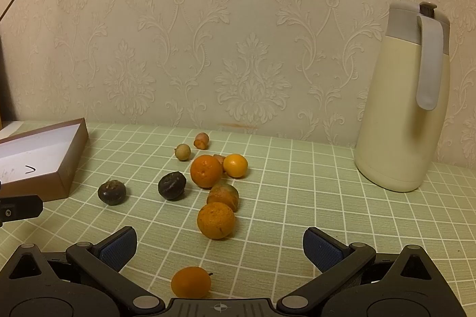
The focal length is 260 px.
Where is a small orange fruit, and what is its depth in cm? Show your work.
Pixel: (216, 219)
Opposite edges: (202, 207), (229, 234)
Size in pixels = √((229 − 202)² + (234 − 207)²) = 38 px
Physical size ≈ 4.0 cm
Distance = focal length × physical size / size in pixels = 260 × 4.0 / 38 = 27.4 cm
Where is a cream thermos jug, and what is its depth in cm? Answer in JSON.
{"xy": [408, 92], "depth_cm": 24.4}
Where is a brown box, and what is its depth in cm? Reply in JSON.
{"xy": [38, 161], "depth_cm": 41.8}
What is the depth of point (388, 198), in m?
0.31
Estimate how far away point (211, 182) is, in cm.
33.1
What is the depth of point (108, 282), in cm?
6.5
